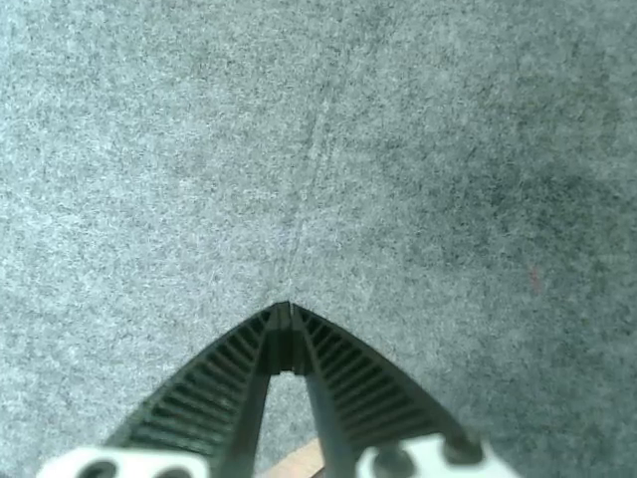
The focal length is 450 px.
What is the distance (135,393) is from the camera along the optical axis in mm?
253

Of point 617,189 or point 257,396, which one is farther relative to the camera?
point 617,189

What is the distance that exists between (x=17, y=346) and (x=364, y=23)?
0.260 m

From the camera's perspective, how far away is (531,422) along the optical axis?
234 millimetres

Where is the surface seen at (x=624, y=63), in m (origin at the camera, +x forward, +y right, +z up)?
(0.218, 0.150, 0.086)

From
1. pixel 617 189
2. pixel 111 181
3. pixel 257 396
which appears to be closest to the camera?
pixel 257 396

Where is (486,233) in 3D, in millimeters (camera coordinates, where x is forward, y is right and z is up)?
(230, 86, 3)

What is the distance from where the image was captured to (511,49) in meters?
0.222

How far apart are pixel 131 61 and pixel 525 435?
286 mm

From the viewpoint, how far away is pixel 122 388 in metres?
0.253

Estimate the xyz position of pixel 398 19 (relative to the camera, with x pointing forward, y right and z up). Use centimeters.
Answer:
(22.6, 4.1, 11.0)

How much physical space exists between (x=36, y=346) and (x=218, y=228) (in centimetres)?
12.6

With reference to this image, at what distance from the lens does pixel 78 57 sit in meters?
0.243

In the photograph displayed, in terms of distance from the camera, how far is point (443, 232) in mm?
232

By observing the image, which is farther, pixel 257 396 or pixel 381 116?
pixel 381 116

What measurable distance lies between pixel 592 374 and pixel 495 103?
0.481 feet

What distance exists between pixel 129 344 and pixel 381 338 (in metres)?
0.139

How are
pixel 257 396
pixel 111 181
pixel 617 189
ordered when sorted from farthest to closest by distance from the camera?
pixel 111 181 → pixel 617 189 → pixel 257 396

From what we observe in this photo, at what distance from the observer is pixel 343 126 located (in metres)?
0.233

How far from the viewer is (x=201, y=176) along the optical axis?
0.241 metres

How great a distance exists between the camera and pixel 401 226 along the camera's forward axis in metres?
0.233

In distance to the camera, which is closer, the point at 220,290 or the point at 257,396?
the point at 257,396

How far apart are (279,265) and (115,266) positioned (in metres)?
0.091
